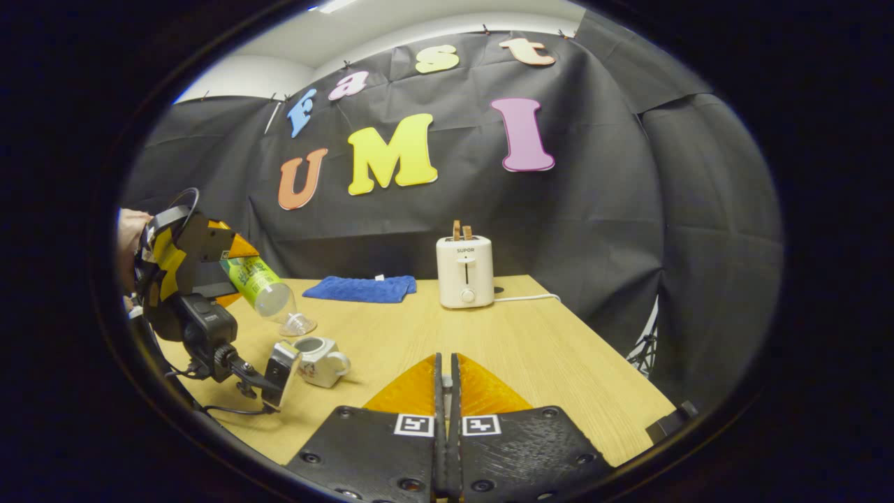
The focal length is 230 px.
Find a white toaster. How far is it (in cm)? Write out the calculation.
Position in the image: (464, 271)
Edge pixels: (438, 273), (492, 270)
Size in the image = √((492 - 438)² + (273 - 270)²) = 54 px
Actual size ≈ 12.2 cm
Depth = focal length × actual size / size in the image = 230 × 12.2 / 54 = 52.0 cm
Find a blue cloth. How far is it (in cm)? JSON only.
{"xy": [360, 288], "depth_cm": 67.5}
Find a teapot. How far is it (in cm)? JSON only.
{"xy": [320, 360], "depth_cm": 21.4}
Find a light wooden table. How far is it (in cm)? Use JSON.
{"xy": [531, 349], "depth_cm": 31.3}
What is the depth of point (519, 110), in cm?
54.5
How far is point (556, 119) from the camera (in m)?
0.53
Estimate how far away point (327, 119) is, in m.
0.78
